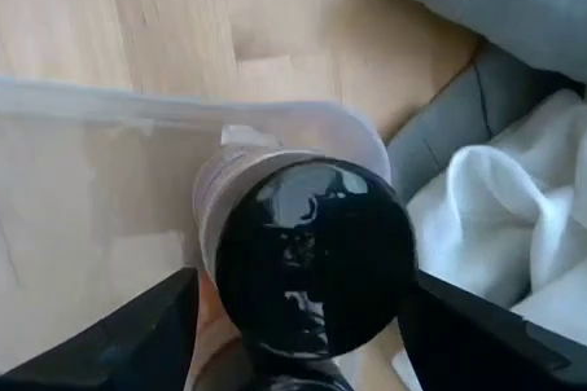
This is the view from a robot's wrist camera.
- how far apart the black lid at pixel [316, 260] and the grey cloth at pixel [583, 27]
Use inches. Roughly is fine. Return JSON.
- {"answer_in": 5}
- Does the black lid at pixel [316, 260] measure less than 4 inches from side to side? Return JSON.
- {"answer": true}
